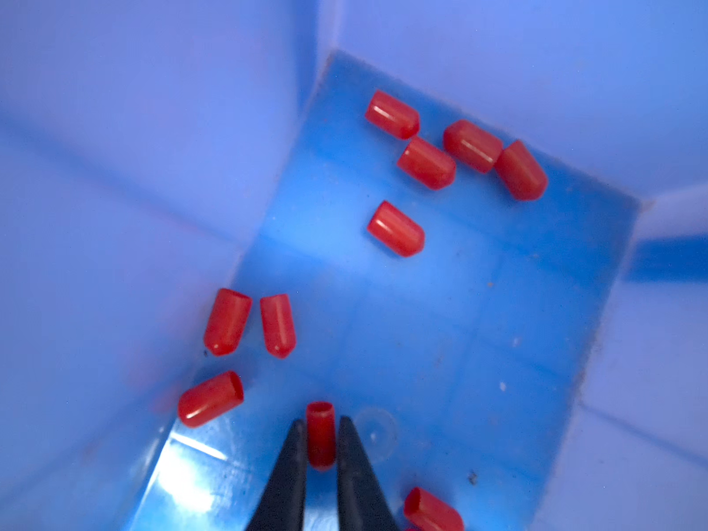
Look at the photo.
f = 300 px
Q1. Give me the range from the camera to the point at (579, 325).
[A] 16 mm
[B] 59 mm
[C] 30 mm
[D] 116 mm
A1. D

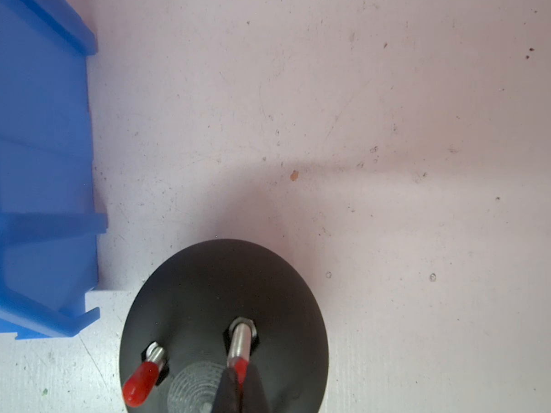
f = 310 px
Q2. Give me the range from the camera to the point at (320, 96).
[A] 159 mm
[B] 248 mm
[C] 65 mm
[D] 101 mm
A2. B

